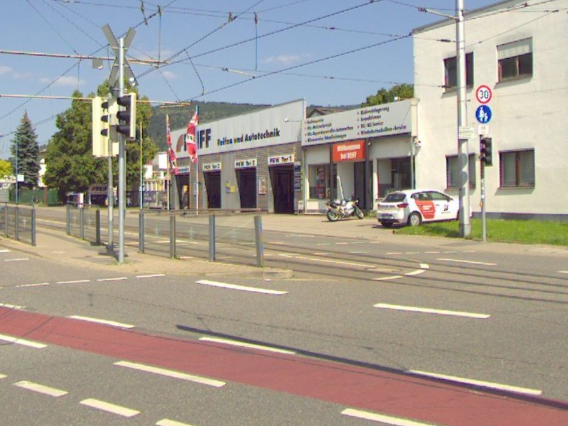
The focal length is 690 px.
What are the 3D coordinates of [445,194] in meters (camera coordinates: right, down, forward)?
(6.40, -0.76, 29.82)

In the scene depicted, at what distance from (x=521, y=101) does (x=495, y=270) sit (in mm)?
17742

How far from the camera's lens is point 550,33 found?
2832 cm

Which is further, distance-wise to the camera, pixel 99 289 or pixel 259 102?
pixel 259 102

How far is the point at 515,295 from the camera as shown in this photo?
10.1 metres

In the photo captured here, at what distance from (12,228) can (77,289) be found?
33.6 feet

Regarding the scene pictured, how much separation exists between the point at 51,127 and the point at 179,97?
52.7 m

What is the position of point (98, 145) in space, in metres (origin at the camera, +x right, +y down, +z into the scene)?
(-4.56, -1.58, 16.47)

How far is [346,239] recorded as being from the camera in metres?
21.5

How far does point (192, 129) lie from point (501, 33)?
19.8 metres

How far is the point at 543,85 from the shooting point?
28616mm

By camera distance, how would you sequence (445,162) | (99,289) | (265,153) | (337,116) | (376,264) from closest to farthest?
(99,289)
(376,264)
(445,162)
(337,116)
(265,153)

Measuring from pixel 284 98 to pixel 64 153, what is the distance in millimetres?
36650

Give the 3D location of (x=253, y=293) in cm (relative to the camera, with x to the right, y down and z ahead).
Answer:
(-44, 106, 962)

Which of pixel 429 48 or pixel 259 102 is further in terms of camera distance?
pixel 259 102

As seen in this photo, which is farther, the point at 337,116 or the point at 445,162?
the point at 337,116

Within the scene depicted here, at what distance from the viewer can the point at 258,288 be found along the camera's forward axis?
10.1m

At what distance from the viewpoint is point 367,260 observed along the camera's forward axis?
14740mm

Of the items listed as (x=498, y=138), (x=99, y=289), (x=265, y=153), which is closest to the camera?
(x=99, y=289)

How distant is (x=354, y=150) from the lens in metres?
37.3

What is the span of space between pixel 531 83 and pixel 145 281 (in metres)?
22.8

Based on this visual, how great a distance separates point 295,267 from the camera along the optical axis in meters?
12.9

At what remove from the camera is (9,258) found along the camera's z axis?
1304 cm
